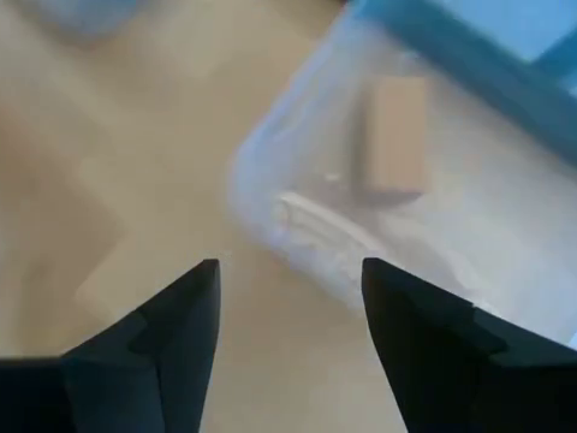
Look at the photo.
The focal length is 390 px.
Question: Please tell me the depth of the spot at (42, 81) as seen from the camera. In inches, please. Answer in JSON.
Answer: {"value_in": 9.1}

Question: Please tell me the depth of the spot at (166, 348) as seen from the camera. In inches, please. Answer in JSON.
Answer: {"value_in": 2.4}

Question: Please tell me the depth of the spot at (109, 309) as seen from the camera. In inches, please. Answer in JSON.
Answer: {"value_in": 8.3}

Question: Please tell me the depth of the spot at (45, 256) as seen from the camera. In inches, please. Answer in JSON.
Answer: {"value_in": 8.5}

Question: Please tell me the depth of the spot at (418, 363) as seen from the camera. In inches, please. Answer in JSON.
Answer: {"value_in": 3.2}

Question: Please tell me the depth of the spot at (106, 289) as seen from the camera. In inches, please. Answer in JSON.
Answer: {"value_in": 8.4}

